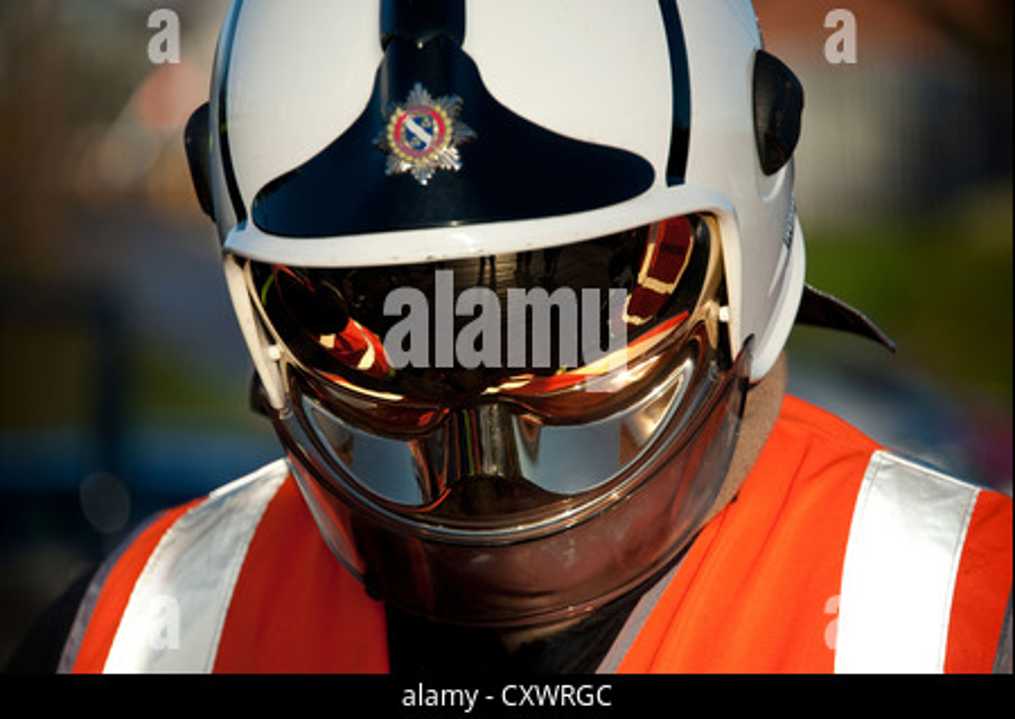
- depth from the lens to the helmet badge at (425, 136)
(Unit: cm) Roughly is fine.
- 91 centimeters
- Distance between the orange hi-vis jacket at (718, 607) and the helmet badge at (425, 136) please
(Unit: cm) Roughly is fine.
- 29 centimeters
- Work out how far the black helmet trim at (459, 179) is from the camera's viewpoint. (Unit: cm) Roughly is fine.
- 90 centimeters
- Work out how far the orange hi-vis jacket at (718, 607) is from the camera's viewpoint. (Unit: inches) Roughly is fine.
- 39 inches
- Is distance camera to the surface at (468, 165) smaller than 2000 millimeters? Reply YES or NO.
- YES
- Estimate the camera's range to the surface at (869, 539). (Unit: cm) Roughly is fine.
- 98 centimeters
